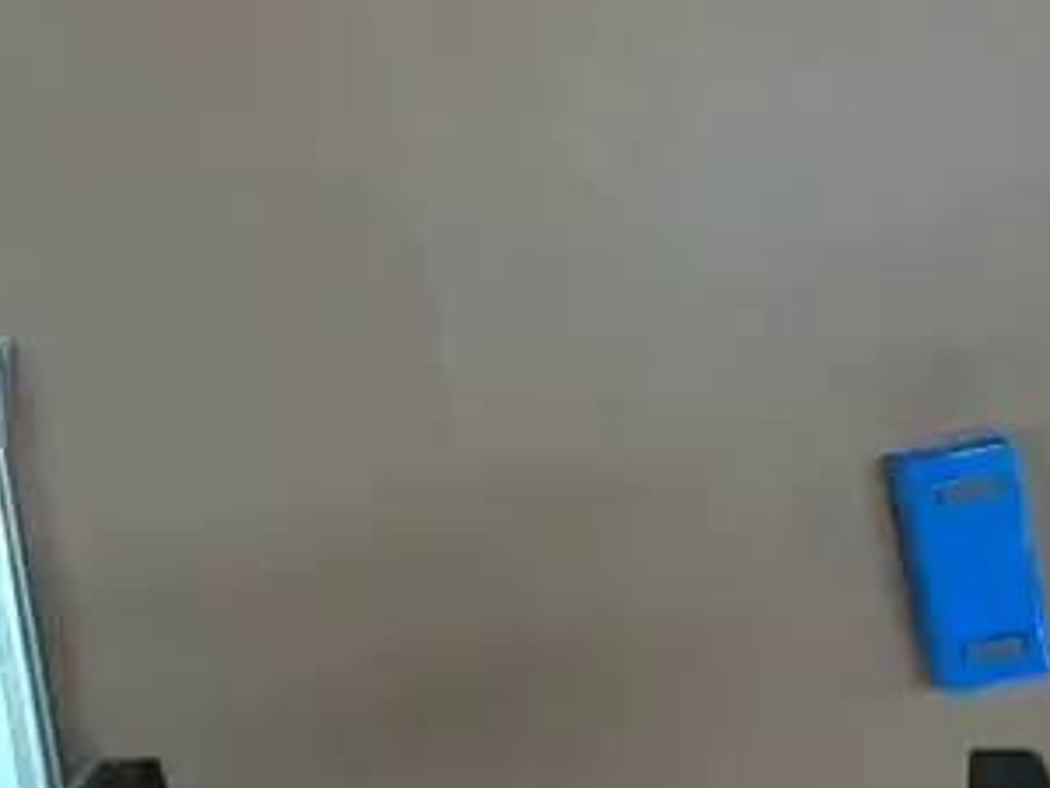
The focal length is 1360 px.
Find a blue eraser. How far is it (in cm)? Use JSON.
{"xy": [957, 492], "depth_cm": 60.2}
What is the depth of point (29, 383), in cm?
63.1
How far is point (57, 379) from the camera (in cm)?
63.1
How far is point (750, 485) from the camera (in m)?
0.634
